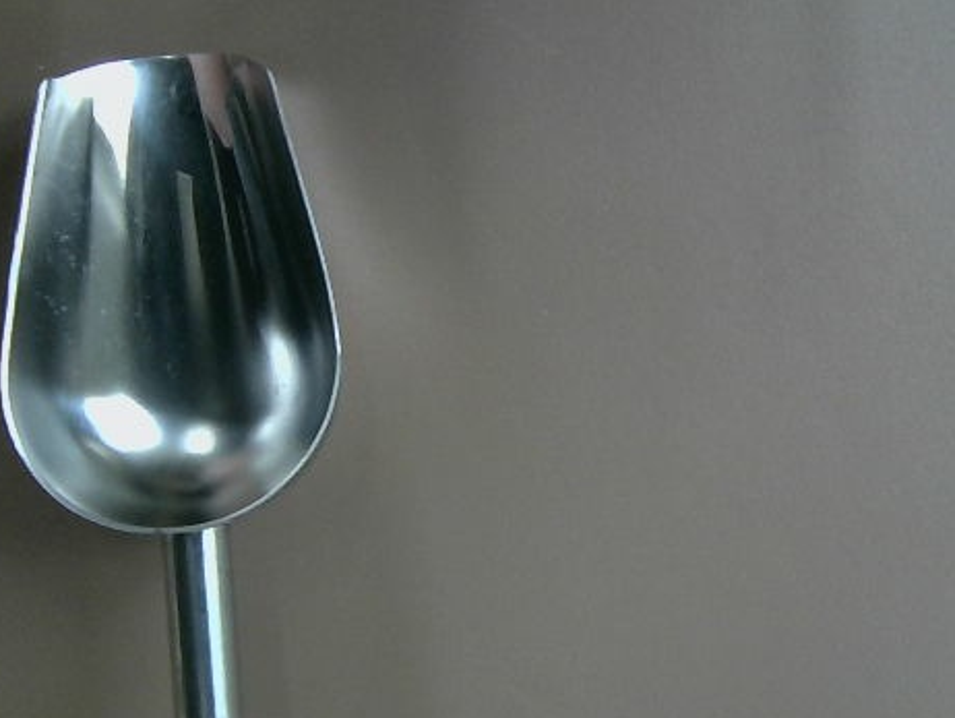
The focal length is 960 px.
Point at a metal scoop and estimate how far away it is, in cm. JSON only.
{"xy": [172, 348], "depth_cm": 29.9}
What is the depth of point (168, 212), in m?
0.298
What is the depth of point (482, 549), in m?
0.330
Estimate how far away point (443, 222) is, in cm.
31.7
